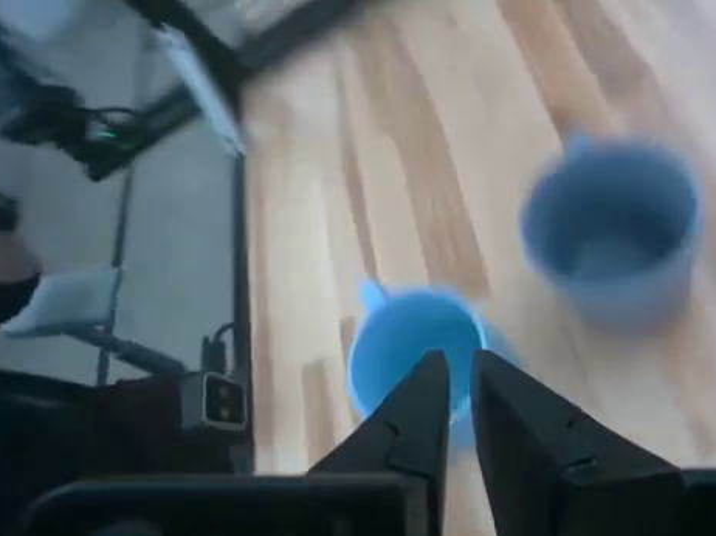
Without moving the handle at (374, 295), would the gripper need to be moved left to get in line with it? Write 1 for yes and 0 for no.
1
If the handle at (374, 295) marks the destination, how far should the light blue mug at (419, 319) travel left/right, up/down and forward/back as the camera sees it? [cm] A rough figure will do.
left by 3 cm; up by 2 cm; forward by 1 cm
